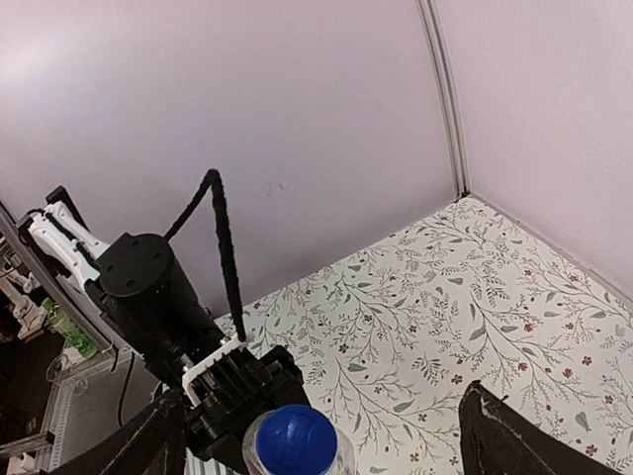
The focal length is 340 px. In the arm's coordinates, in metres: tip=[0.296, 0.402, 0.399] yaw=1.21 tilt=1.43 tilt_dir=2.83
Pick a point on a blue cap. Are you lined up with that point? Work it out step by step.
Blue cap: pixel (295, 435)
Where the gripper would land if lowered straight down: (344, 434)
Error right in the picture: about -0.017 m
Error up in the picture: about -0.001 m
Picture right, in the arm's axes = (cos(yaw), sin(yaw)) = (cos(1.21), sin(1.21)) = (0.353, 0.936)
Picture up, in the arm's axes = (-sin(yaw), cos(yaw)) = (-0.936, 0.353)
Move = error right * picture right + error up * picture up = -0.017 * (0.353, 0.936) + (-0.001) * (-0.936, 0.353) = (-0.005, -0.016) m
Target = tip + move = (0.296, 0.402) + (-0.005, -0.016) = (0.291, 0.386) m
Distance to move = sqrt((-0.005)^2 + (-0.016)^2) = 0.017 m
Lined up (within 0.02 m)? 0.017 < 0.02, so yes
